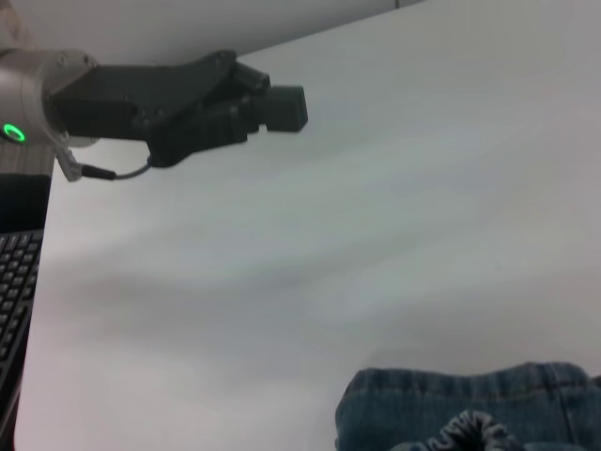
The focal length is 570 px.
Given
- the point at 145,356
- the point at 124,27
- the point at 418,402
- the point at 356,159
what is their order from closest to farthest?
the point at 418,402 < the point at 145,356 < the point at 356,159 < the point at 124,27

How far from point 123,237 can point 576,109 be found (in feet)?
1.331

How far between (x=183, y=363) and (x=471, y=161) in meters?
0.281

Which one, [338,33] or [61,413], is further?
[338,33]

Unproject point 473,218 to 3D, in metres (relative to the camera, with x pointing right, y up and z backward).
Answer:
(0.129, 0.007, -0.438)

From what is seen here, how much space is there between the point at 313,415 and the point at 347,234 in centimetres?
14.8

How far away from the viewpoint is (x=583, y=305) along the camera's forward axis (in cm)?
37.5

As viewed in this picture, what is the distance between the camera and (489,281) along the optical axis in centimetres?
40.1

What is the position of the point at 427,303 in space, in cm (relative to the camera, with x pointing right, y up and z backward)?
(8.5, -5.4, -40.0)

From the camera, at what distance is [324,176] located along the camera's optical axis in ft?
1.645

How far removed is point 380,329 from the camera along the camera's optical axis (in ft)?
1.296

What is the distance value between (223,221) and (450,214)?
190 millimetres

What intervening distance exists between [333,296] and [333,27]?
14.06 inches

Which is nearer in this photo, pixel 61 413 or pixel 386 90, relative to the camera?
pixel 61 413

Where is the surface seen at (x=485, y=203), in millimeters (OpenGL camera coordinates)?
(140, 18, -445)

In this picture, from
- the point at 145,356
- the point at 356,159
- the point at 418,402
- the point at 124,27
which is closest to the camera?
the point at 418,402

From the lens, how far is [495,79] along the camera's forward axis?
1.753ft

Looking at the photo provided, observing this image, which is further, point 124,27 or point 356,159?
point 124,27

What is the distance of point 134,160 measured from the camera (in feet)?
1.865

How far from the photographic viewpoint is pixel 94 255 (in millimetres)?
497

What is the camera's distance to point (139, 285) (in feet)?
1.526

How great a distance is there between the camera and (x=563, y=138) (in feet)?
1.544

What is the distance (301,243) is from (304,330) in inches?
3.11
